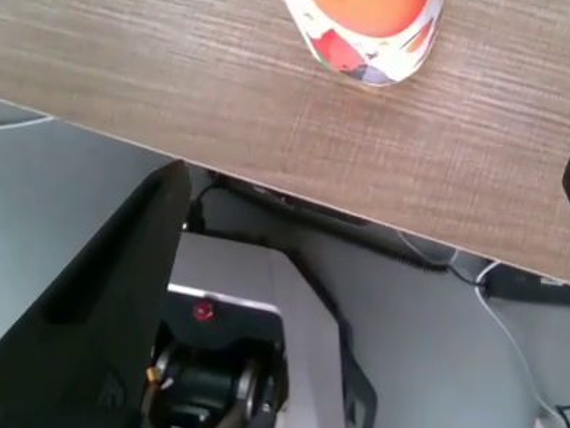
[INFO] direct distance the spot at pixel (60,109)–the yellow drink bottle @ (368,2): 0.209m
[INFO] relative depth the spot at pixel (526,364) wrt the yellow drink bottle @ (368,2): 0.710m
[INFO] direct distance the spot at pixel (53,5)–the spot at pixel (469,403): 0.890m
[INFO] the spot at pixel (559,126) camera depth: 0.221m
